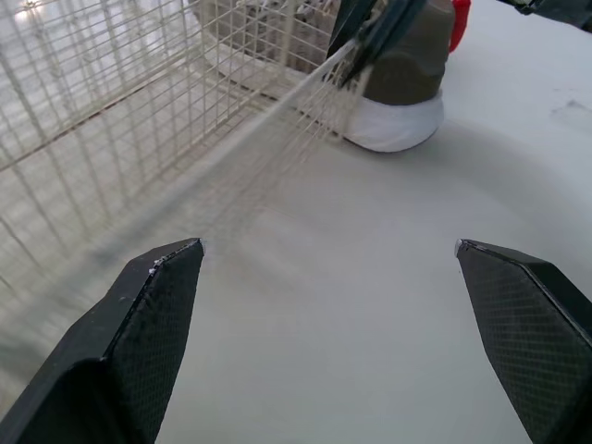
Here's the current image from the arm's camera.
- Guess how far the surface at column 512, row 331 is from the lens. (Unit: m) Leave out the unit.
= 0.076
- Please report the distance between the lens and the surface at column 569, row 396. (Unit: m) Leave out the unit.
= 0.060
- Tell me the depth offset from the surface at column 134, row 415 to the surface at column 366, row 25. (Unit: m) Leave out the unit.
= 0.147
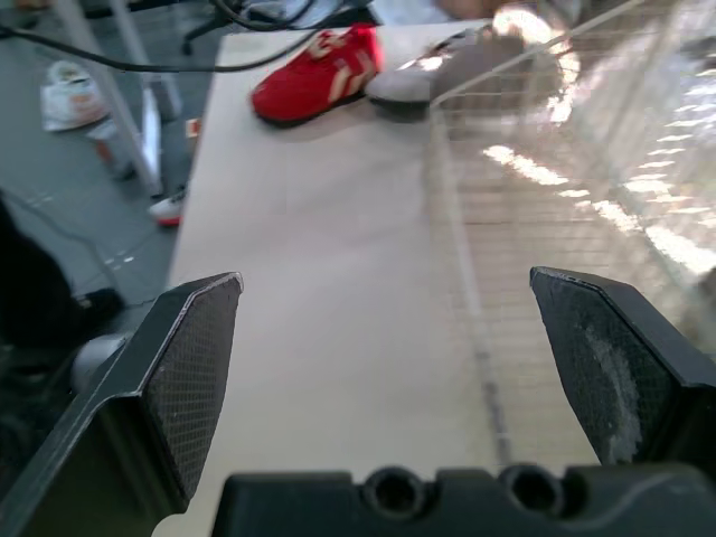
- Guess how far the surface at column 594, row 280 is from the lens. (Unit: m) Leave out the unit.
= 0.081
- Please report the distance between the lens and the surface at column 415, row 81. (Unit: m) Leave out the unit.
= 0.440
- Tell me the depth offset from the surface at column 213, row 404 to the surface at column 299, row 116. (Unit: m) Leave out the unit.
= 0.376
